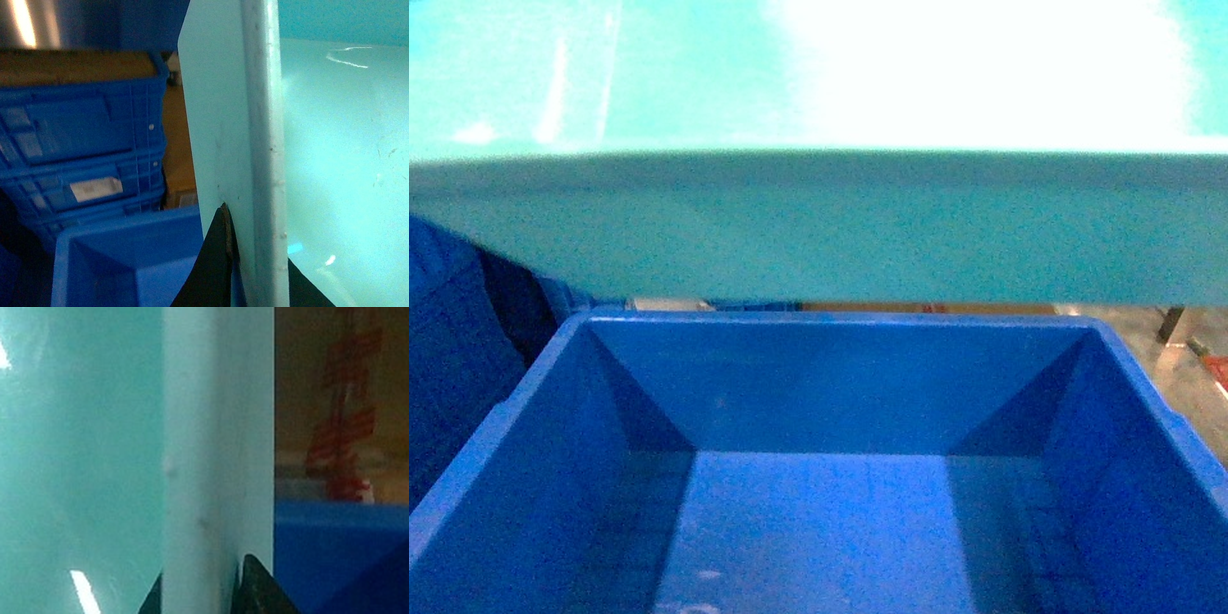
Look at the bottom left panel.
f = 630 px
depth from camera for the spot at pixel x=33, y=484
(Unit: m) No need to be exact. 0.15m
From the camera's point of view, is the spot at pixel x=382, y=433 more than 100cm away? no
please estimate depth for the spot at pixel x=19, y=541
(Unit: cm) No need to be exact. 16cm
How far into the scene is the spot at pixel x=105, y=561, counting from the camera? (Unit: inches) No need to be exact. 6in
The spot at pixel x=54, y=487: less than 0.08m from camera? no
